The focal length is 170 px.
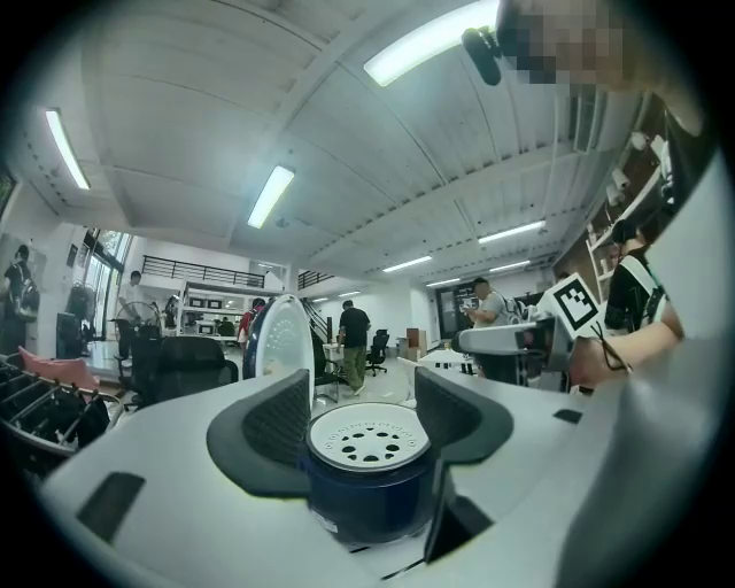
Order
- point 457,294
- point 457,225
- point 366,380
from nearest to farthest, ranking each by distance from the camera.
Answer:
1. point 457,225
2. point 366,380
3. point 457,294

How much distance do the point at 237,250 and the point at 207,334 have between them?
1660 mm

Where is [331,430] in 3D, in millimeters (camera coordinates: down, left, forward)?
(302, 73, 303)

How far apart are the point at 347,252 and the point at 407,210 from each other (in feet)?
6.09

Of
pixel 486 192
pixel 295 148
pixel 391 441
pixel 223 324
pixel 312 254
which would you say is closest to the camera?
pixel 391 441

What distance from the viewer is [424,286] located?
5.10 meters

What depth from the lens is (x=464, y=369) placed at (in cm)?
167.4

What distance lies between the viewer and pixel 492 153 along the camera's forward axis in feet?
4.47

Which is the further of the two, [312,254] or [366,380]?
[312,254]

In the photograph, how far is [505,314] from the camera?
1.52 metres

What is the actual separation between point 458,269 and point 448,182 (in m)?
3.49

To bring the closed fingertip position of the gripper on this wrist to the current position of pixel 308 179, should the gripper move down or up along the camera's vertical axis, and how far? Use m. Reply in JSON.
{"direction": "up", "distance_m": 1.332}

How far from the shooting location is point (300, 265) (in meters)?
3.83

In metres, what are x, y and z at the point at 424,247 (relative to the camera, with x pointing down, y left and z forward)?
(-0.943, -1.357, 3.831)

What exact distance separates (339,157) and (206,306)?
2815 mm

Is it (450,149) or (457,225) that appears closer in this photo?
(450,149)

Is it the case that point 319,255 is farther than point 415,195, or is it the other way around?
point 319,255

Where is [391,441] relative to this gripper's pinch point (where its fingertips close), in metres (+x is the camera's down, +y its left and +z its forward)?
(0.260, -0.044, 0.172)

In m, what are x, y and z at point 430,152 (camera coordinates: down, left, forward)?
(-1.427, -0.675, 1.475)

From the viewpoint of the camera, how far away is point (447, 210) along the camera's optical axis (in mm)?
2475

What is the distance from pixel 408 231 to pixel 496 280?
3.54 meters

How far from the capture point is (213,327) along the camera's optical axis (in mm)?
2150

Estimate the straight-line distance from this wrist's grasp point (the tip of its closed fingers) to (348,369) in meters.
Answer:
2.86

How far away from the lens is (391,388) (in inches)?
110.58

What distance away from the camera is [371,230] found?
9.180 feet

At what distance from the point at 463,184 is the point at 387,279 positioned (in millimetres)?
3609

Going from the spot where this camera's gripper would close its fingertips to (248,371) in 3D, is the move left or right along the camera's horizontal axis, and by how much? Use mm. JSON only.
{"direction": "left", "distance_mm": 150}
